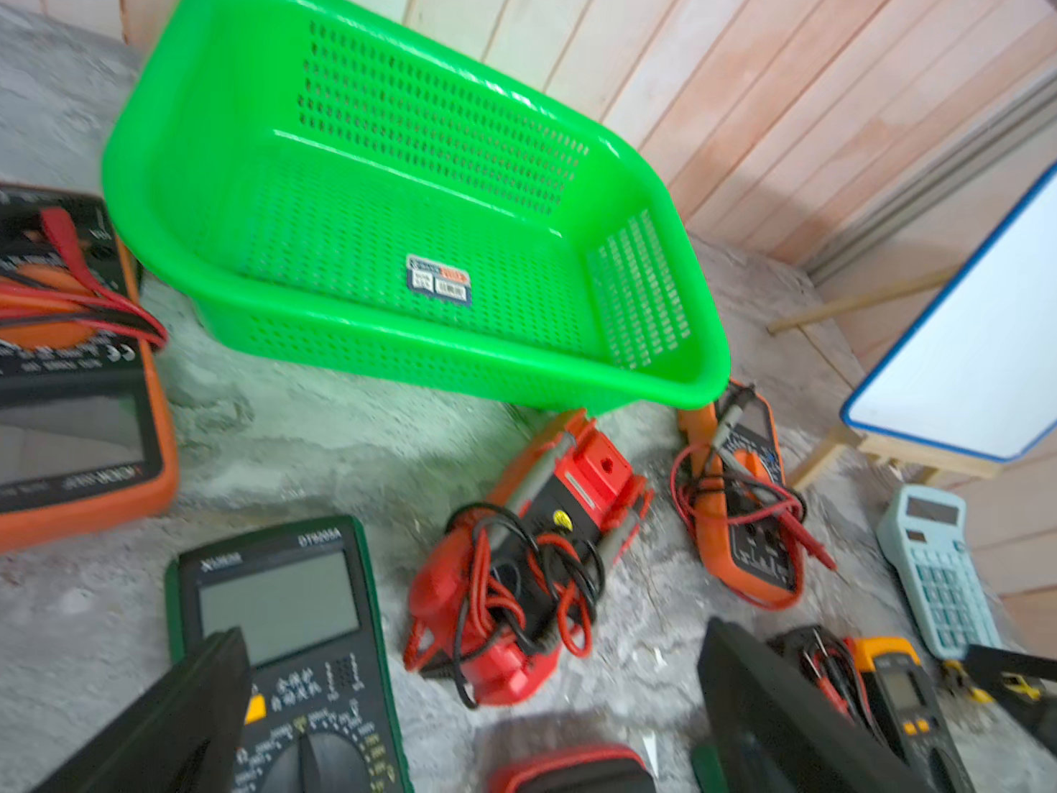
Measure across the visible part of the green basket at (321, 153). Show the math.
Physical size ≈ 36.1 cm
Opposite edges: (130, 97), (726, 383)
Size in pixels = sqrt((726 - 130)^2 + (383 - 97)^2) = 661 px
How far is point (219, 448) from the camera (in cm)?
25.8
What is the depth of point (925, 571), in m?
0.45
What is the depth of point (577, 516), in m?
0.28
